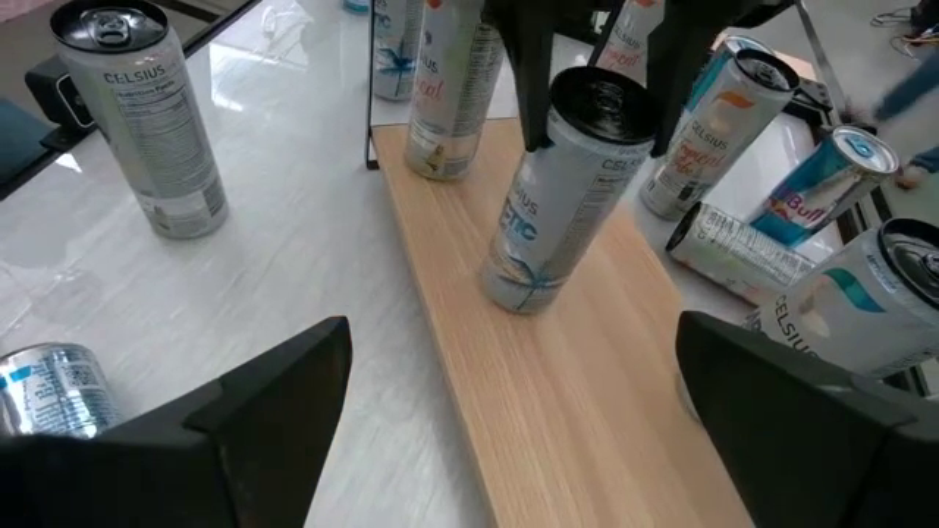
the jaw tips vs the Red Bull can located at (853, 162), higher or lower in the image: lower
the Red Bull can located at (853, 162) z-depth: 35.9 cm
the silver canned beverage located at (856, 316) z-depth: 20.2 cm
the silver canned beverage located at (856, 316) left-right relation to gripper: right
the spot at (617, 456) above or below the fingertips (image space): below
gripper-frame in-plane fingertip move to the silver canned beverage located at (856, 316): right: 15.7 cm, then down: 3.7 cm
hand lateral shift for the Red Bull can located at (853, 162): right: 28.5 cm
